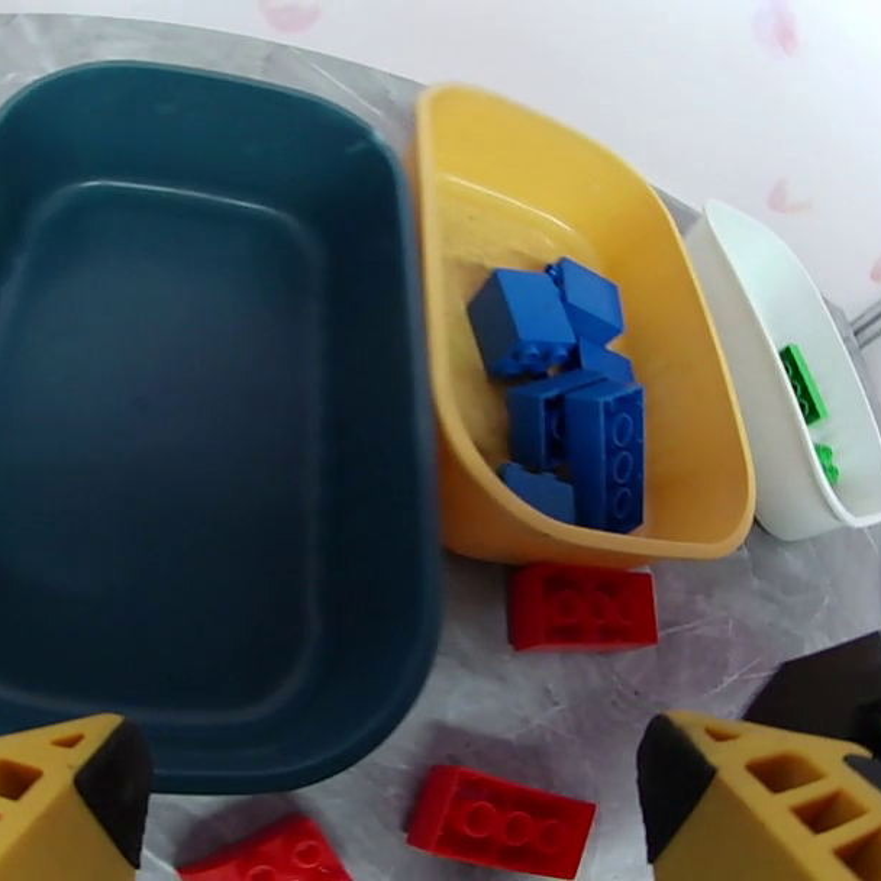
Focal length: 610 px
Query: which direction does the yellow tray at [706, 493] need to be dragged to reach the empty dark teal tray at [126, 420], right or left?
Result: Left
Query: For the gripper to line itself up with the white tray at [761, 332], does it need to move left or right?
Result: Right
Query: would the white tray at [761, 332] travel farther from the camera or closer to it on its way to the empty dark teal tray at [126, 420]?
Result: Closer
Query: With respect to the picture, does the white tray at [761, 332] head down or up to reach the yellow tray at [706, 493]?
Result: Down
